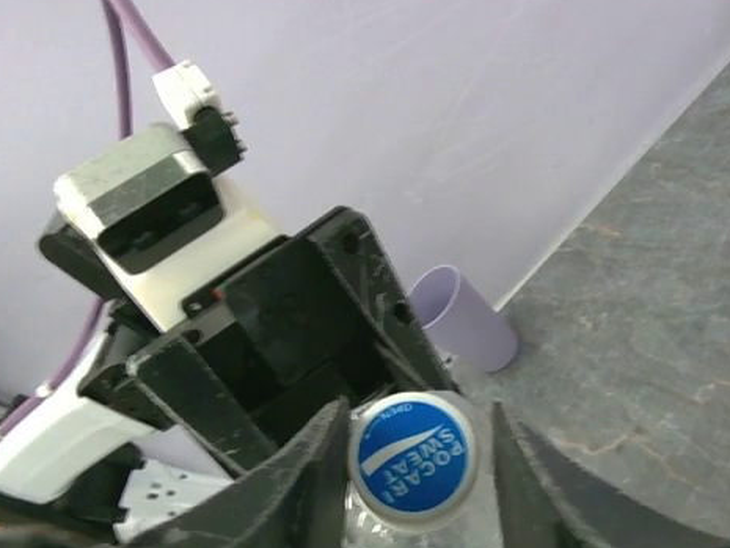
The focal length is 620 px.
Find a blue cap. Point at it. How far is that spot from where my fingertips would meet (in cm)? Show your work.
Where the fingertips would meet: at (423, 416), depth ≈ 14.9 cm
Blue cap: at (412, 448), depth ≈ 13.9 cm
Ahead = object depth − fingertip depth = 13.9 − 14.9 = -1.0 cm
Right of the fingertips ≈ -0.3 cm
Down from the fingertips ≈ 0.6 cm
Distance = √(ahead² + right² + down²) = √((-1.0)² + (-0.3)² + 0.6²) = 1.2 cm
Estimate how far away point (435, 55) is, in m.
0.694
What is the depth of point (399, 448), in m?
0.139
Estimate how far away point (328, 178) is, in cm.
72.0
